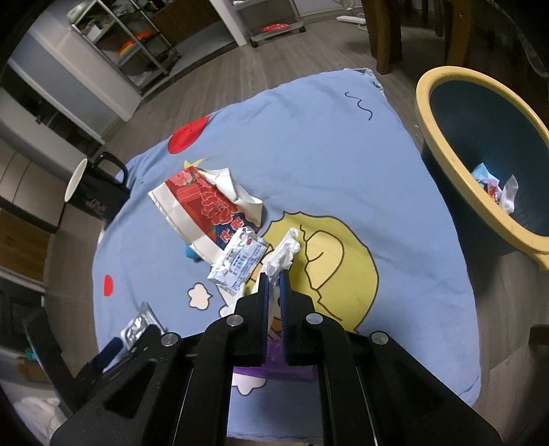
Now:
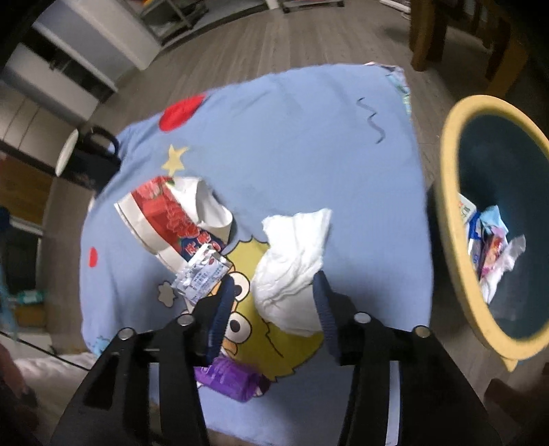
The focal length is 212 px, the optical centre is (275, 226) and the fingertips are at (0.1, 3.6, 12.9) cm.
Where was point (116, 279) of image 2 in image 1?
[137, 299]
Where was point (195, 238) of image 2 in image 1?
[229, 224]
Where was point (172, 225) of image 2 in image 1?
[206, 211]
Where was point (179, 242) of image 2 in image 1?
[213, 229]
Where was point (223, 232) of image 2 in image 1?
[257, 211]
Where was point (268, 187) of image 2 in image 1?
[289, 170]
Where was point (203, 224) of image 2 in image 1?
[240, 201]
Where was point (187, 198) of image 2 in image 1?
[222, 179]
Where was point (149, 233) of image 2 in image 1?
[183, 221]
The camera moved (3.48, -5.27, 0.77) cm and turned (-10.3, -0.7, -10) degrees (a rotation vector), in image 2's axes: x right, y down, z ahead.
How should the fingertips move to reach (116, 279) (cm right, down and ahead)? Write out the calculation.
In image 1: (137, 299)
Lens distortion: too large to triangulate
Depth by eye ≈ 23.0 cm
Right of the camera ≈ -22.5 cm
Down from the camera ≈ 7.6 cm
From the fingertips = (right, down, depth) - fingertips = (-22.5, 7.6, 23.0) - (0.1, 3.6, 12.9) = (-22.6, 4.0, 10.1) cm
If I closed now, would that point be between the fingertips? no
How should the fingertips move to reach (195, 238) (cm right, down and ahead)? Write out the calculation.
In image 1: (229, 224)
Lens distortion: small
With the camera's turn undone = (229, 224) rotated by (10.3, 0.7, 10) degrees = (235, 178)
Parallax in y = 178 - 238 = -60 px
Pixels from centre = 178 - 226 = -48 px
Depth = (focal length * move down - pixels from centre * move ahead) / parallax = (212 * (-5.27) - (-48) * 0.77) / (-60) = (-1117.24 - (-36.96)) / (-60) = -1080.28 / (-60) = 18.0 cm
Right of the camera ≈ -7.1 cm
Down from the camera ≈ 1.1 cm
From the fingertips = (right, down, depth) - fingertips = (-7.1, 1.1, 18.0) - (0.1, 3.6, 12.9) = (-7.2, -2.5, 5.1) cm
If I closed now, would that point be between the fingertips? no
